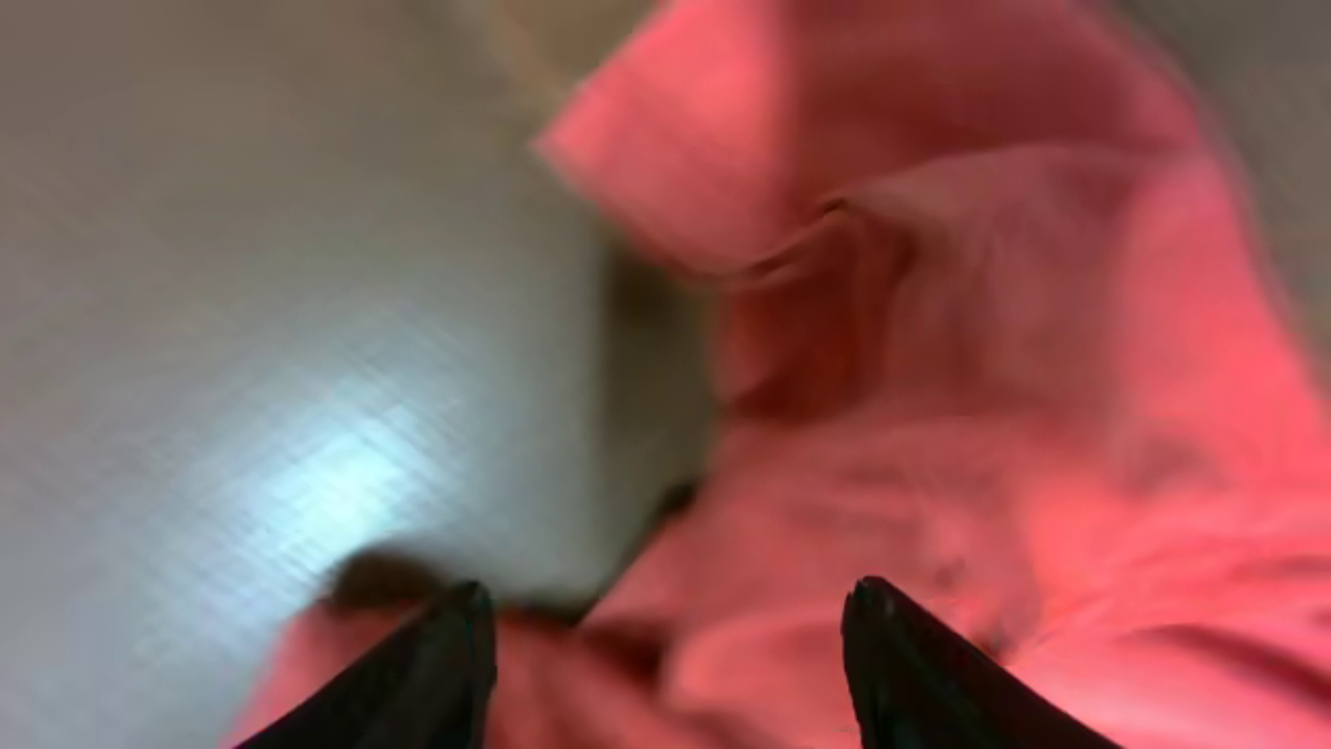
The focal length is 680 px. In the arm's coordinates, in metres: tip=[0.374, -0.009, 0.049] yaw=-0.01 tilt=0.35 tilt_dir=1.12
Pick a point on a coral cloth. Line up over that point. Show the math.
Coral cloth: at (1024, 429)
Where the gripper would land: (626, 487)
Error right in the image ≈ 0.077 m
Error up in the image ≈ 0.018 m
Image right, in the arm's axes = (cos(yaw), sin(yaw)) = (cos(-0.01), sin(-0.01)) = (1.000, -0.010)
Image up, in the arm's axes = (-sin(yaw), cos(yaw)) = (0.010, 1.000)
Move = error right × image right + error up × image up = 0.077 × (1.000, -0.010) + 0.018 × (0.010, 1.000) = (0.077, 0.017) m
New position = tip + move = (0.374, -0.009) + (0.077, 0.017) = (0.451, 0.008) m
Distance to move = √(0.077² + 0.017²) = 0.079 m
Lined up already (within 0.02 m)? 0.079 ≥ 0.02, so no
